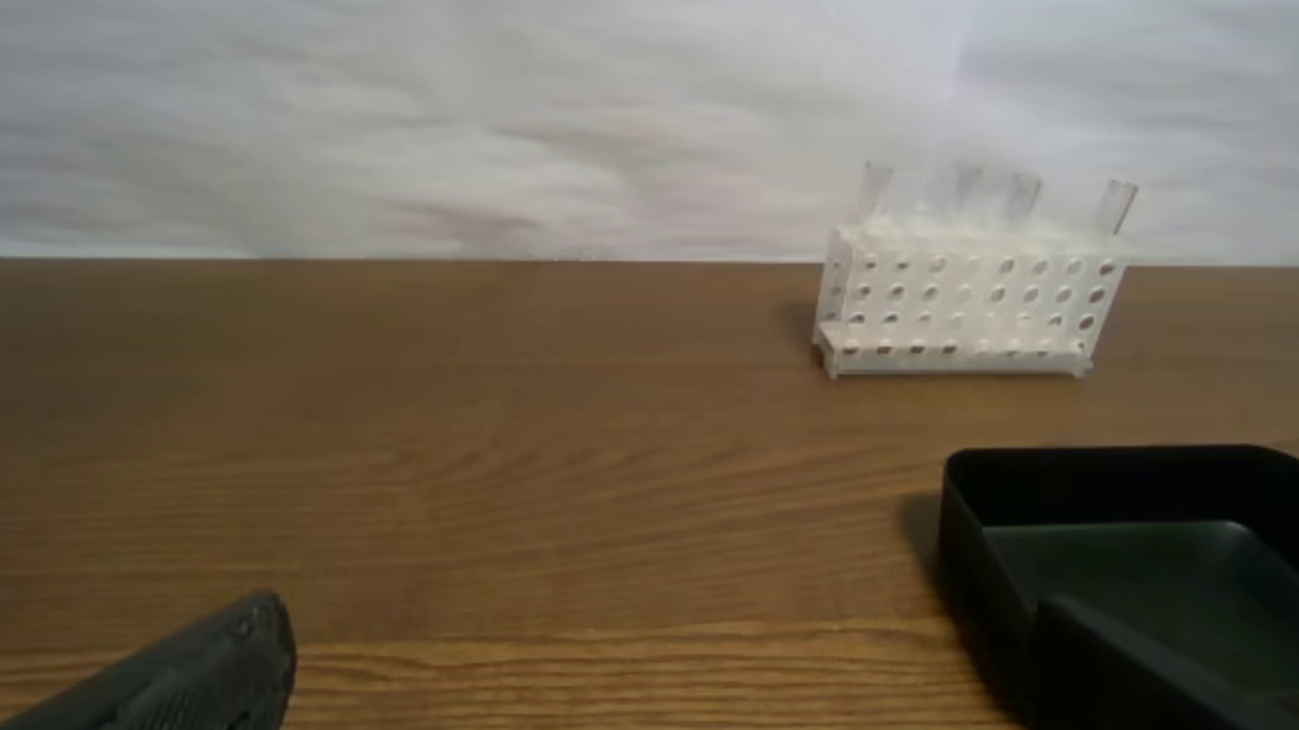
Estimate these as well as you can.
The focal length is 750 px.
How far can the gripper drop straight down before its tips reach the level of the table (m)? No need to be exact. 0.18m
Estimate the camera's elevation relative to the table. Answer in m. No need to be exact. 0.26m
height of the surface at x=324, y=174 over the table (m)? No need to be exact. 0.07m
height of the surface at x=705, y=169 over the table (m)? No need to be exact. 0.08m
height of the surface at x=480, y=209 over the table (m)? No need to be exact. 0.04m
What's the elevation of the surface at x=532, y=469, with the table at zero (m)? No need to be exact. 0.00m
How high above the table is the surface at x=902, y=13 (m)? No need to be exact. 0.20m
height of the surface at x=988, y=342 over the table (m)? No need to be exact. 0.02m
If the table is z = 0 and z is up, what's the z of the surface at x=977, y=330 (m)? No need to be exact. 0.03m
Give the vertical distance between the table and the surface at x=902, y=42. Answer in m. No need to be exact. 0.18m
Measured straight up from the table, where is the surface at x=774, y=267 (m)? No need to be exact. 0.00m
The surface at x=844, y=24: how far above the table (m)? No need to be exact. 0.19m
